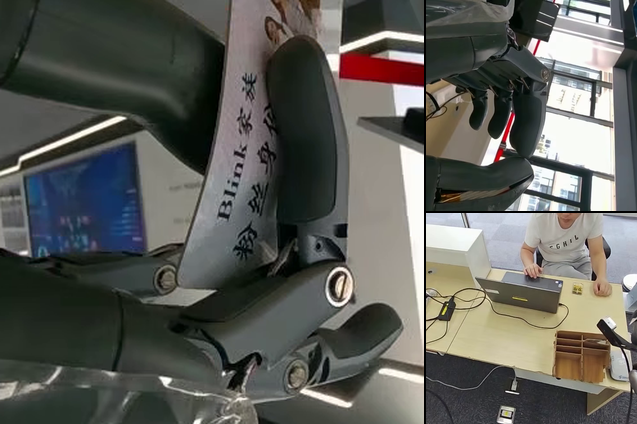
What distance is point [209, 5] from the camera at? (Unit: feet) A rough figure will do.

About 10 feet from the camera.

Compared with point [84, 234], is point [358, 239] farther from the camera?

no

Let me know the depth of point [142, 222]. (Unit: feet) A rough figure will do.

The camera is 17 feet from point [142, 222].

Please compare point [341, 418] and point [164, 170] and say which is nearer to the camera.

Point [341, 418] is closest.

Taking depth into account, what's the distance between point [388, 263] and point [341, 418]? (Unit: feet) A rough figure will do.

It comes to 3 feet.

